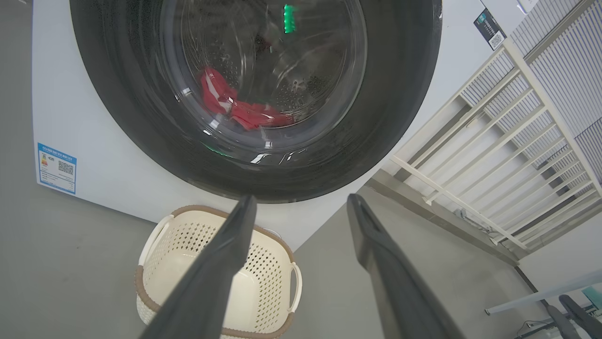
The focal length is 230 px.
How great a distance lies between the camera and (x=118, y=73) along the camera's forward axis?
299mm

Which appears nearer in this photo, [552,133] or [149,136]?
[149,136]

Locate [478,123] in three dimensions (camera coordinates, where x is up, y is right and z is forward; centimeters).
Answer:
(25.1, 105.0, 131.9)

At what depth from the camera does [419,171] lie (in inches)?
61.14

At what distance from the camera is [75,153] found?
1.340ft

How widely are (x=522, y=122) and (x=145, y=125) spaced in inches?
70.36

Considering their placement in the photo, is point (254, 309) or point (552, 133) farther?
point (552, 133)

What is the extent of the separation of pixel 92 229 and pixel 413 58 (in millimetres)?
677

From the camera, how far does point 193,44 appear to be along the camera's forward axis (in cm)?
37.8

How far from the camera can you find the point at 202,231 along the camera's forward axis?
0.522 metres

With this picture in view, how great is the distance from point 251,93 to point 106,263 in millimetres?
443

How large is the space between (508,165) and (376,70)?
1726 mm

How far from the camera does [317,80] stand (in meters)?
0.408

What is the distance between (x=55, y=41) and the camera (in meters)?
0.297

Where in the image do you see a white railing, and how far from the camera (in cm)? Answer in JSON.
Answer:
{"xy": [494, 155], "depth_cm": 142.7}

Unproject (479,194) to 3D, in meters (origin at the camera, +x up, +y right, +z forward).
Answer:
(-0.205, 1.319, 1.649)

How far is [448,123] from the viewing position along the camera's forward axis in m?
1.391

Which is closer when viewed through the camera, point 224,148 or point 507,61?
point 224,148
